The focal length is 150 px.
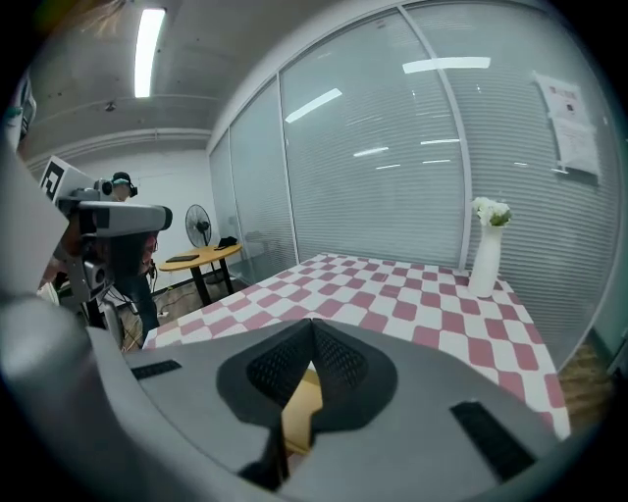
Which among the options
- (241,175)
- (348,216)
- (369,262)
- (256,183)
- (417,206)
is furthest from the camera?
(241,175)

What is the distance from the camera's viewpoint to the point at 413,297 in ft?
1.356

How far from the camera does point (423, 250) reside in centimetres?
62.6

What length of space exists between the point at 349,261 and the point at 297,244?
1.734ft

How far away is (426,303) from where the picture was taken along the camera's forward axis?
1.218 feet

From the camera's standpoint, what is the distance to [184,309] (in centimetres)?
153.9

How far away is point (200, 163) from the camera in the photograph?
217.2 centimetres

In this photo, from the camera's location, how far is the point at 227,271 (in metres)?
1.687

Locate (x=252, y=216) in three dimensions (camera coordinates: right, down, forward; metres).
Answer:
(-0.691, -0.341, 1.558)

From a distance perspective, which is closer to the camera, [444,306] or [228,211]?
[444,306]

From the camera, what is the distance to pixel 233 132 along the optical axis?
147.5 centimetres

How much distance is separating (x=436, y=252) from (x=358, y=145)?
67.6 cm

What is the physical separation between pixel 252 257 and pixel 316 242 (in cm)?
111.7

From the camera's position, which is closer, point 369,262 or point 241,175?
point 369,262

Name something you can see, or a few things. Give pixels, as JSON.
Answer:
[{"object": "container", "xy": [300, 406]}]

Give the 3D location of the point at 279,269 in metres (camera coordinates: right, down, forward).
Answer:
(-0.361, 0.228, 1.467)

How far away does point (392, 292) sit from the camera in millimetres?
461

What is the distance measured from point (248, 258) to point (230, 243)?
320 millimetres
